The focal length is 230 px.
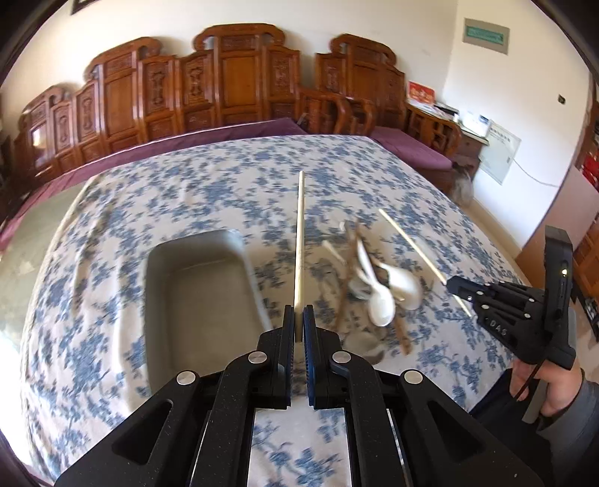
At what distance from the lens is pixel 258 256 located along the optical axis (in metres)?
0.320

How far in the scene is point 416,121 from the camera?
49.00 inches

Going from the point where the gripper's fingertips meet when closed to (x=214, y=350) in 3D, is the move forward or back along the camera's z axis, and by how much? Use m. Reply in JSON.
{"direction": "forward", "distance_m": 0.091}

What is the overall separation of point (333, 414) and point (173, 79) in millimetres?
1466

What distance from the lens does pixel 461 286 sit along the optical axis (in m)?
0.212

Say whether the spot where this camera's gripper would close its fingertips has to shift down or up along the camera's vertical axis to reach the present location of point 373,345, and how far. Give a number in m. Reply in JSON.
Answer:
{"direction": "down", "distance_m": 0.066}

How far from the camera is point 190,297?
0.262m

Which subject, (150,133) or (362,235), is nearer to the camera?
(362,235)

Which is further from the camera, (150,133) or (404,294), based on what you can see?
(150,133)

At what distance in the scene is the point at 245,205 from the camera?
15.65 inches

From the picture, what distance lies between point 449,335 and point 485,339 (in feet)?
0.255

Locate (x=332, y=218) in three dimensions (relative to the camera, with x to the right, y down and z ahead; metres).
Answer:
(0.057, -0.062, 0.392)

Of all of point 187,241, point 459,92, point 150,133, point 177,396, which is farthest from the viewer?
point 459,92

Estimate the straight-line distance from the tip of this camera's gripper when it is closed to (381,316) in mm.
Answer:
156

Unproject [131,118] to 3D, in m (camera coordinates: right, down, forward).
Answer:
(-0.932, -0.761, 0.854)

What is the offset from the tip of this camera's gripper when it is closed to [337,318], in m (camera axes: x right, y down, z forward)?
(0.046, 0.041, 0.133)

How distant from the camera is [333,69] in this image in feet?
3.517

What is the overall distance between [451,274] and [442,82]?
2043mm

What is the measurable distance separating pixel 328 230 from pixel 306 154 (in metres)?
0.309

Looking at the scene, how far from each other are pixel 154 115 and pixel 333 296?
1324 millimetres

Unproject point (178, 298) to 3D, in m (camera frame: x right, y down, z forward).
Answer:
(-0.152, 0.055, 0.258)

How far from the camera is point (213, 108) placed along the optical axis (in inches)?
40.05

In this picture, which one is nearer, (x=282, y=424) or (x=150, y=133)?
(x=282, y=424)

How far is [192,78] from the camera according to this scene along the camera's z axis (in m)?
0.873

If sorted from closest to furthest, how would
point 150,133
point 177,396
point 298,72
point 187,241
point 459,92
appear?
point 177,396 → point 187,241 → point 150,133 → point 298,72 → point 459,92

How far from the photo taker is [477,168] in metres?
1.350

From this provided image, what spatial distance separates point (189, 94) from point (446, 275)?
1.369m
